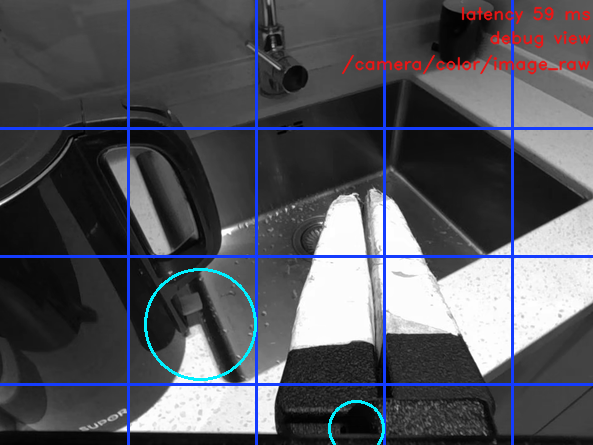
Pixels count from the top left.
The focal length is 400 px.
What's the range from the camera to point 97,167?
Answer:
about 24.2 centimeters
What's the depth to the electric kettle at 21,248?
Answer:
about 20.6 centimeters
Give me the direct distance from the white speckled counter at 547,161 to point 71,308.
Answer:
about 59.0 centimeters
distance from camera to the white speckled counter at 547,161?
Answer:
about 54.4 centimeters
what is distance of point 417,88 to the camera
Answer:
about 72.7 centimeters
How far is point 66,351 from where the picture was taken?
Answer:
about 25.6 centimeters
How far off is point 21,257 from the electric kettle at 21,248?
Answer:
about 0.6 centimeters
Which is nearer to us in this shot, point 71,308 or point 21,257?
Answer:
point 21,257
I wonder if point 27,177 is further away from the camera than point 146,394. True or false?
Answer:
false
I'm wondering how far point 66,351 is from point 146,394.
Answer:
about 9.5 centimeters
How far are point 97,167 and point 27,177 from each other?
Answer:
about 4.8 centimeters
